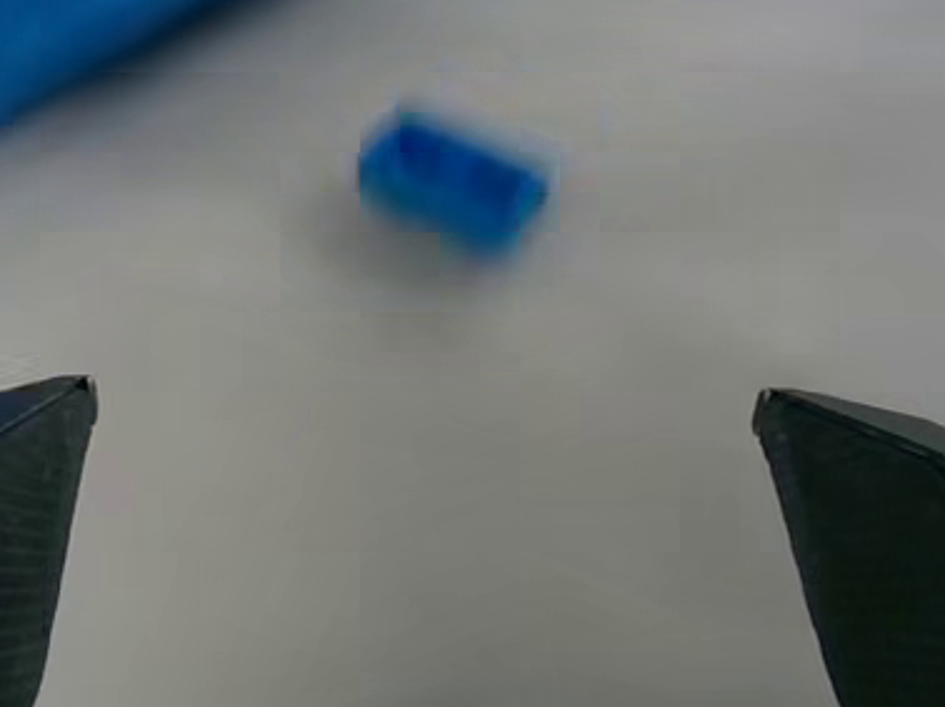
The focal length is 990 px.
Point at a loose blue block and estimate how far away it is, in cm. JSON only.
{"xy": [456, 183], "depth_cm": 16.6}
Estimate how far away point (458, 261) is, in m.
0.160
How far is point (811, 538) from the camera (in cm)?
9.0
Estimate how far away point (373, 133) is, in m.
0.181
